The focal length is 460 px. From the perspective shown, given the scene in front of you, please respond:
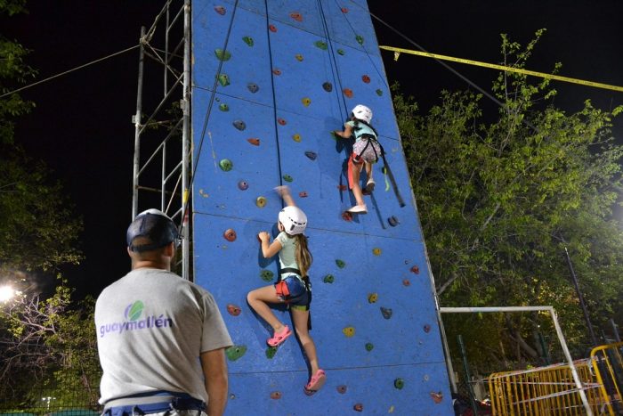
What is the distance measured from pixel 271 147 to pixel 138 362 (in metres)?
3.52

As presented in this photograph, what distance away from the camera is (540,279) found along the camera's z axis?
14906mm

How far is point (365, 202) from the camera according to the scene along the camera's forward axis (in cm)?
545

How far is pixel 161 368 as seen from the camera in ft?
5.23

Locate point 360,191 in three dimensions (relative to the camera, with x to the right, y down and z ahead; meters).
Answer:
(0.56, -0.18, 5.30)

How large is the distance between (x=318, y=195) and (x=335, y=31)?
2724 millimetres

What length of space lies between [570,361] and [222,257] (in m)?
3.96

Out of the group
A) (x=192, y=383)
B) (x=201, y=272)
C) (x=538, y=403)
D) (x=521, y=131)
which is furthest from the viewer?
(x=521, y=131)

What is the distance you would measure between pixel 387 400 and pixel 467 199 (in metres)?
10.4

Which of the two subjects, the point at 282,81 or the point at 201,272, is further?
the point at 282,81

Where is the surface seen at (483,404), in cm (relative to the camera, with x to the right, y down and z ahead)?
(360, 411, 966)

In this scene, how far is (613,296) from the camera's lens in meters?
14.9

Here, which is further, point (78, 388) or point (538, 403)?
point (78, 388)

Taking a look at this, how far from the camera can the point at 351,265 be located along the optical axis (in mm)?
4910

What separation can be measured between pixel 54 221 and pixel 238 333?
44.7ft

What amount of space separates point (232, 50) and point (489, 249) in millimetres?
9623

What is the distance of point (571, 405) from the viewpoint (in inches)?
237

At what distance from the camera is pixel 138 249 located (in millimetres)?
1838

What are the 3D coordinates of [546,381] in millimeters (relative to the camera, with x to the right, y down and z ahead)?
(3151, 2332, 6207)

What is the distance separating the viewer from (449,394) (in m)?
4.90

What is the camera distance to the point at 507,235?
12812 millimetres

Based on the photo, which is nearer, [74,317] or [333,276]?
[333,276]

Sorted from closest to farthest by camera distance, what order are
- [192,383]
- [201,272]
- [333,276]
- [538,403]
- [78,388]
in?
[192,383] → [201,272] → [333,276] → [538,403] → [78,388]
